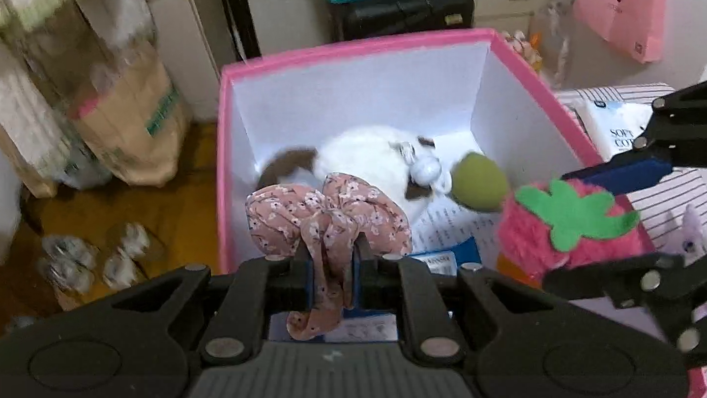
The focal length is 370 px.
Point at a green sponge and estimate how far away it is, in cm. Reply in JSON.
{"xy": [480, 187], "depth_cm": 26.2}
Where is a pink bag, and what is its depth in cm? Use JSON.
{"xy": [620, 0], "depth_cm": 68.3}
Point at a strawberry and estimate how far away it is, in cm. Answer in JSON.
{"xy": [566, 241], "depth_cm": 11.5}
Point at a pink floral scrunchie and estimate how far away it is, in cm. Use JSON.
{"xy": [325, 216], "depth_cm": 13.9}
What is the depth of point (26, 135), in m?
0.568
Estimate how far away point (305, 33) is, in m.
1.033
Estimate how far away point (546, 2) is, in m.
1.077
